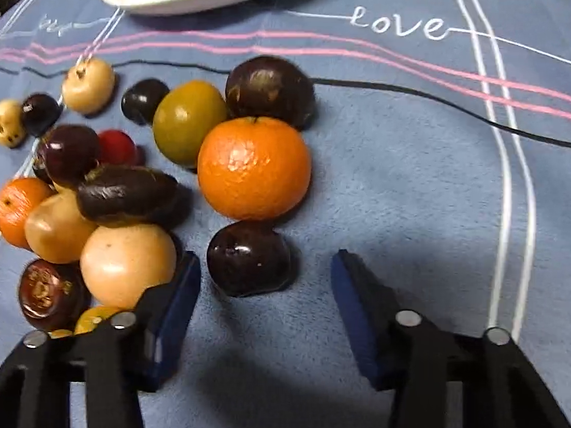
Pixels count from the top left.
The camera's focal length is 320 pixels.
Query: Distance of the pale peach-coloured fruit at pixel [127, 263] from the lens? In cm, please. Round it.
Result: 12 cm
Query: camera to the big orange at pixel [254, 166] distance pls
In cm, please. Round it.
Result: 11 cm
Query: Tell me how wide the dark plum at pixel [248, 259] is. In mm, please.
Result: 34 mm
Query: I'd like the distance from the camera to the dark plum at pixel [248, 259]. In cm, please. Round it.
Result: 11 cm
